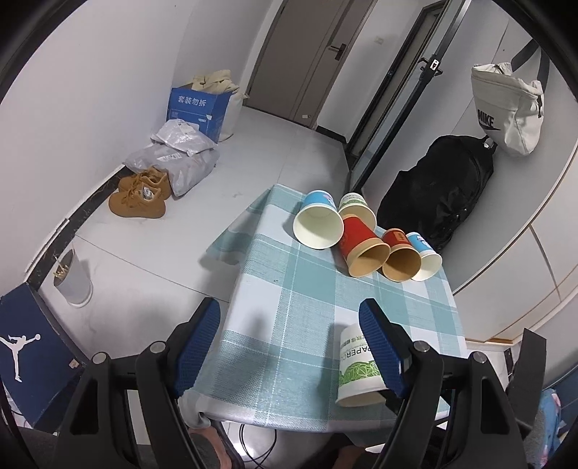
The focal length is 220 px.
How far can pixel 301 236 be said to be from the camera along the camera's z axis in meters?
0.33

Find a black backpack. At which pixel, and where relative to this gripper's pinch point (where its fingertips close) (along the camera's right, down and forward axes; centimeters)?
[440,191], offset (41.4, -18.3, 35.9)

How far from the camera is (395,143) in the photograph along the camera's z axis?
42.22 inches

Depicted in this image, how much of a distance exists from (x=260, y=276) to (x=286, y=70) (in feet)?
7.83

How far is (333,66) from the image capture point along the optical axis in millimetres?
1677

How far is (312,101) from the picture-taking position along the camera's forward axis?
1.99 metres

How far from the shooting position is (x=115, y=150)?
66.3 centimetres

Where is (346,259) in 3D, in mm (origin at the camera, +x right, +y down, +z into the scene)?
(83, 19, 306)

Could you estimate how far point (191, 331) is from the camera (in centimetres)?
8.2

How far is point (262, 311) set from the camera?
0.760 ft

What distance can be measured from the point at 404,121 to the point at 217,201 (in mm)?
931

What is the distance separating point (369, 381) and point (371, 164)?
1046mm

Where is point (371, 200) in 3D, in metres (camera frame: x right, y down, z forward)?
(0.479, -0.260, 1.200)

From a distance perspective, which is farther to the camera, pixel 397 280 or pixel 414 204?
pixel 414 204

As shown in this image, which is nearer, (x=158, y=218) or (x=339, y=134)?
(x=158, y=218)

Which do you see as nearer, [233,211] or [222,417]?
[222,417]

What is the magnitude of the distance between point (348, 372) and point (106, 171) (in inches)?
40.88

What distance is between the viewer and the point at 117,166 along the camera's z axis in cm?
72.1
